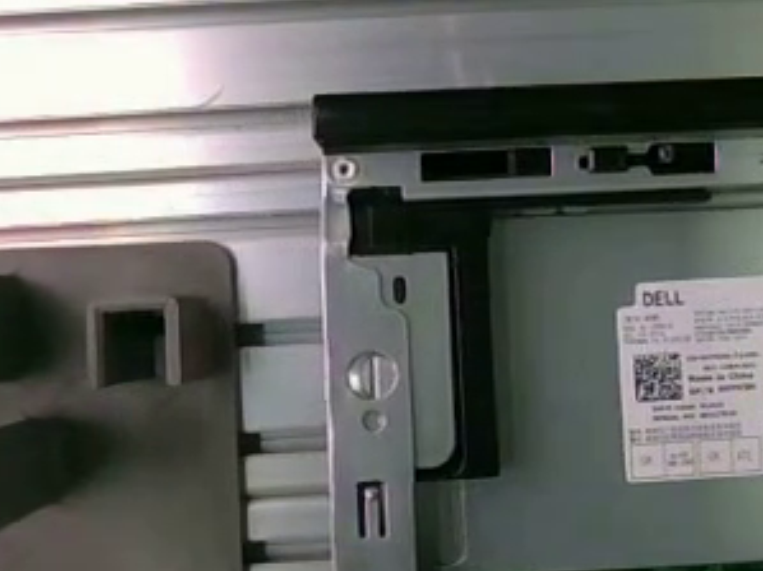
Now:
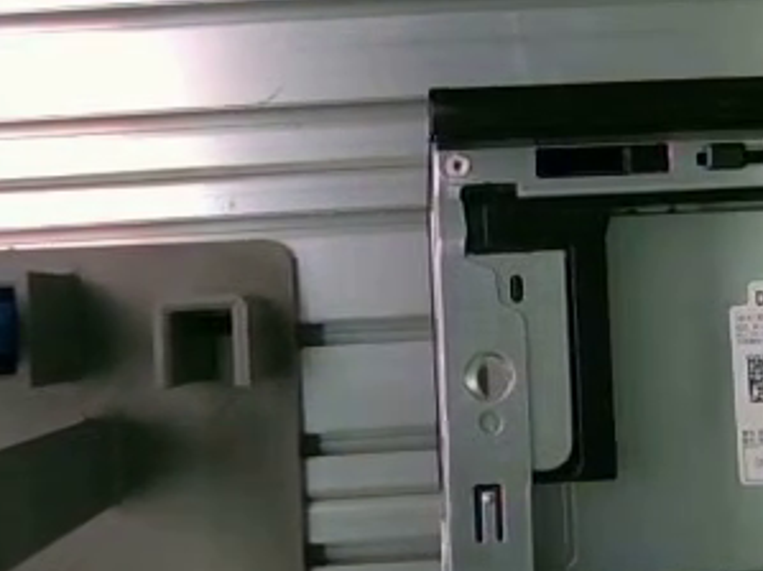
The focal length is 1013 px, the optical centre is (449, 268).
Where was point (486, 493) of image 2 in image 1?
[368, 490]
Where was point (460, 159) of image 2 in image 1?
[346, 163]
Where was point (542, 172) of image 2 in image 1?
[426, 175]
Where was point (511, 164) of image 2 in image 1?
[397, 167]
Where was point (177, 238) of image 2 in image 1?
[118, 239]
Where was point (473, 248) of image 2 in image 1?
[357, 250]
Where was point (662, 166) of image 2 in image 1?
[544, 170]
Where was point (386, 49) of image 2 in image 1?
[325, 53]
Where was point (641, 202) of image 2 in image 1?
[526, 205]
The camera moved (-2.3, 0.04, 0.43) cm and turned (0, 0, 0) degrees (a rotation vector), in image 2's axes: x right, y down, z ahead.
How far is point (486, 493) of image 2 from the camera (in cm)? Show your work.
Match in image 1: (368, 490)
Lens distortion: small
Without the rotation = (368, 490) rotated by (0, 0, 0) degrees = (368, 490)
Shift in x = 368 - 486 = -118 px
Pixels from centre = 368 - 449 = -81 px
Depth = (focal length * move right - pixels from centre * move ahead) / shift = (1013 * (-2.3) - (-81) * 0.43) / (-118) = (-2329.9 - (-34.83)) / (-118) = -2295.07 / (-118) = 19.4 cm
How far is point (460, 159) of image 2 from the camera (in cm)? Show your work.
Match in image 1: (346, 163)
Lens distortion: small
Without the rotation = (346, 163) rotated by (0, 0, 0) degrees = (346, 163)
Shift in x = 346 - 460 = -114 px
Pixels from centre = 346 - 449 = -103 px
Depth = (focal length * move right - pixels from centre * move ahead) / shift = (1013 * (-2.3) - (-103) * 0.43) / (-114) = (-2329.9 - (-44.29)) / (-114) = -2285.61 / (-114) = 20.0 cm
